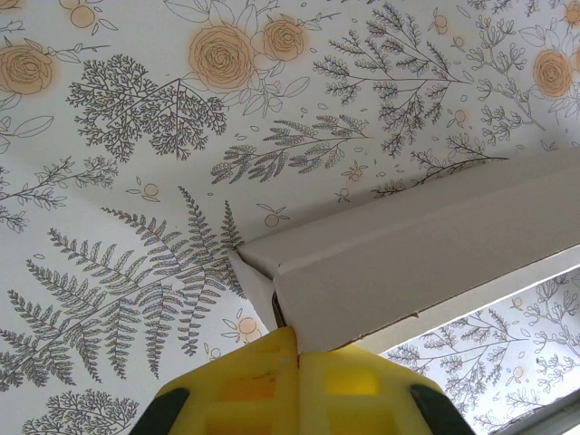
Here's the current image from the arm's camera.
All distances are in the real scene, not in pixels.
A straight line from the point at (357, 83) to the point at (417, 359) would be 196 millimeters long.
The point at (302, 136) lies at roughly 227 millimeters from the camera.
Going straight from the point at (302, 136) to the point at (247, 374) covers 178 millimeters.
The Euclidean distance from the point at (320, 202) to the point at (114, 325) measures 142 millimeters.
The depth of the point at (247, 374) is 72 millimeters.
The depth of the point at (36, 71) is 189 millimeters.
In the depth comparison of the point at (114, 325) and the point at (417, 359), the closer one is the point at (114, 325).
